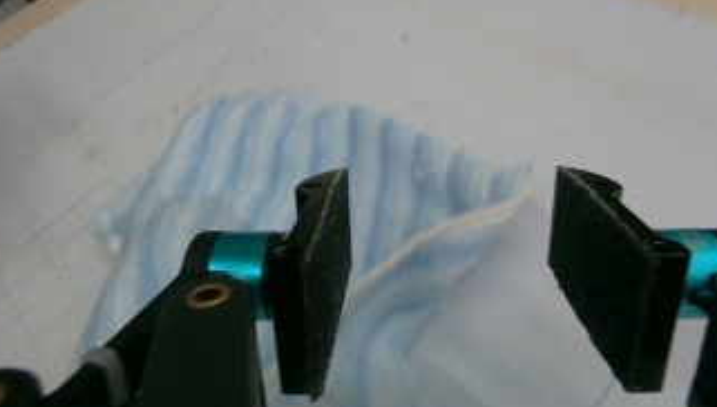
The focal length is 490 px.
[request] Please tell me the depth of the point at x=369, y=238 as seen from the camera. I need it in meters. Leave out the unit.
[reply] 0.21
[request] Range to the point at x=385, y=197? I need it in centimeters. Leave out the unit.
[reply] 22
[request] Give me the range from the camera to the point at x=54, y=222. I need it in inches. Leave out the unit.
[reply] 11
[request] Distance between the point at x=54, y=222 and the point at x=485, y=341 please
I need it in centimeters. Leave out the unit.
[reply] 24
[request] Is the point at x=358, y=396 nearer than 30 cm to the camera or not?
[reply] Yes
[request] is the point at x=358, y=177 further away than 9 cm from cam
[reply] Yes
